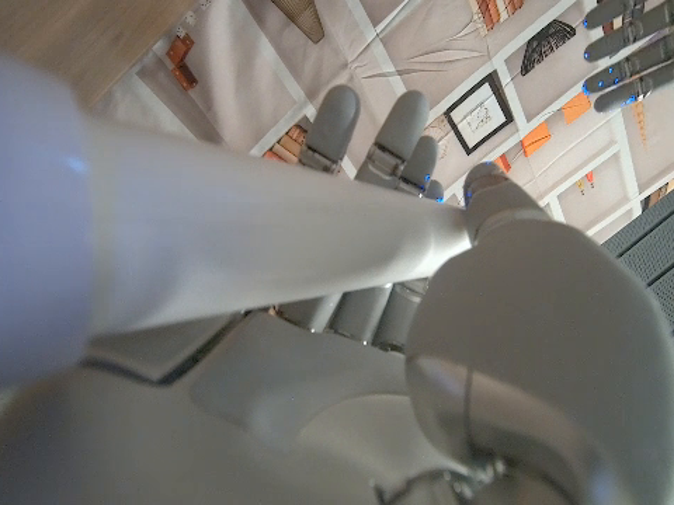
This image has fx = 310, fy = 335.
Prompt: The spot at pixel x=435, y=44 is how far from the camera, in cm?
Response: Approximately 53.1cm

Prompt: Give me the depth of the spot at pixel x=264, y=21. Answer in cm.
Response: Approximately 50.4cm

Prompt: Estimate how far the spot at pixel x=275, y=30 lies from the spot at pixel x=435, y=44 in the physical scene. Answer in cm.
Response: Approximately 26.5cm

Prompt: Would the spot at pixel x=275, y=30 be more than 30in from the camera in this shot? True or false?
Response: False

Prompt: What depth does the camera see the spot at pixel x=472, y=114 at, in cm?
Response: Approximately 57.8cm

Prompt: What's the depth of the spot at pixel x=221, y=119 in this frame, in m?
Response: Approximately 0.545m

